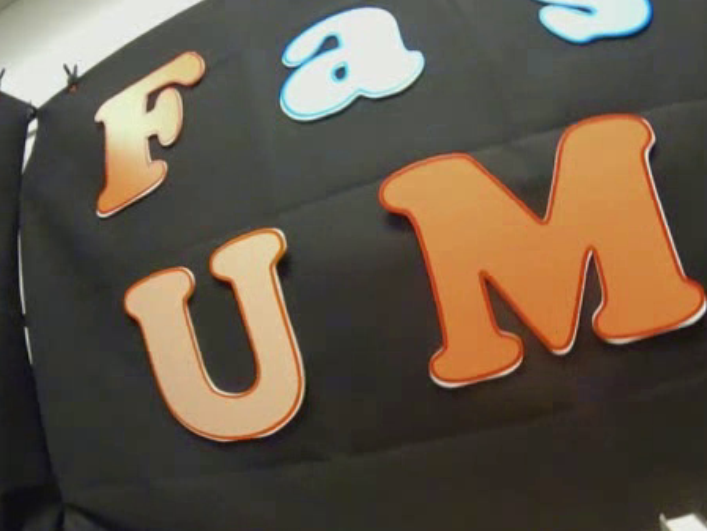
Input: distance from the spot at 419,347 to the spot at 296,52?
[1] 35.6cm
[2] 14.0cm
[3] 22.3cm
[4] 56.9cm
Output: [4]
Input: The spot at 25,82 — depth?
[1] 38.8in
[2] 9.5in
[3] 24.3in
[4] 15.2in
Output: [1]
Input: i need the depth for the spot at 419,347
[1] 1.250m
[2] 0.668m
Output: [2]
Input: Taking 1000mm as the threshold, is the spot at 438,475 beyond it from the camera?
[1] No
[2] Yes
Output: [1]
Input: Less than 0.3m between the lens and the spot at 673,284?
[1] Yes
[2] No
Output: [2]
